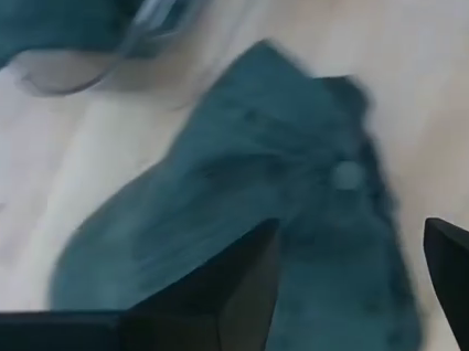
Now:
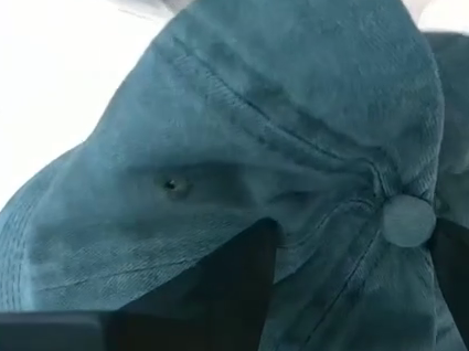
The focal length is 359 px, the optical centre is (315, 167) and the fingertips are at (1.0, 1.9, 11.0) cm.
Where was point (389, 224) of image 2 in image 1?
[337, 178]
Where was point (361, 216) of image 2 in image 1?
[319, 177]
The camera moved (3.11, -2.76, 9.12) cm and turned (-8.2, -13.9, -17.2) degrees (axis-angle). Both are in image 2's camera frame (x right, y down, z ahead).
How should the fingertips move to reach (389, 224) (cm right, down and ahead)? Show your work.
In image 1: (337, 178)
Lens distortion: small
Corrected for the turn = (337, 178) rotated by (8.2, 13.9, 17.2) degrees = (430, 146)
Shift in y = 146 − 224 = -78 px
Pixels from centre = 146 − 167 = -21 px
Depth = (focal length × move down − pixels from centre × move ahead) / shift = (359 × (-2.76) − (-21) × 9.12) / (-78) = (-990.84 − (-191.52)) / (-78) = -799.32 / (-78) = 10.2 cm
Right of the camera = (x − centre x) × depth / focal length = (389 − 315) × 10.2 / 359 = 2.1 cm
Down from the camera = (y − centre y) × depth / focal length = (224 − 167) × 10.2 / 359 = 1.6 cm
From the fingertips = (right, down, depth) − fingertips = (2.1, 1.6, 10.2) − (1.0, 1.9, 11.0) = (1.1, -0.3, -0.8) cm
Would the fingertips close on that exact spot? yes
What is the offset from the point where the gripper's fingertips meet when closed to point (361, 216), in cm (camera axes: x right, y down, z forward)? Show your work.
In image 1: (319, 177)
Lens distortion: small
Corrected for the turn = (319, 177) rotated by (8.2, 13.9, 17.2) degrees = (412, 140)
Shift in y = 140 − 216 = -76 px
Pixels from centre = 140 − 167 = -27 px
Depth = (focal length × move down − pixels from centre × move ahead) / shift = (359 × (-2.76) − (-27) × 9.12) / (-76) = (-990.84 − (-246.24)) / (-76) = -744.6 / (-76) = 9.8 cm
Right of the camera = (x − centre x) × depth / focal length = (361 − 315) × 9.8 / 359 = 1.3 cm
Down from the camera = (y − centre y) × depth / focal length = (216 − 167) × 9.8 / 359 = 1.3 cm
From the fingertips = (right, down, depth) − fingertips = (1.3, 1.3, 9.8) − (1.0, 1.9, 11.0) = (0.3, -0.6, -1.2) cm
Would the fingertips close on that exact spot? yes
